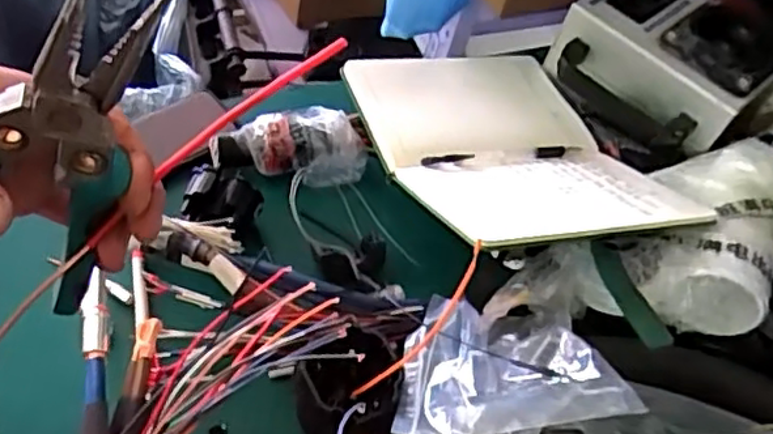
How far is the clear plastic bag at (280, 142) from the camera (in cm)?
70.0
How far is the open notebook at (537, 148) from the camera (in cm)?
66.1
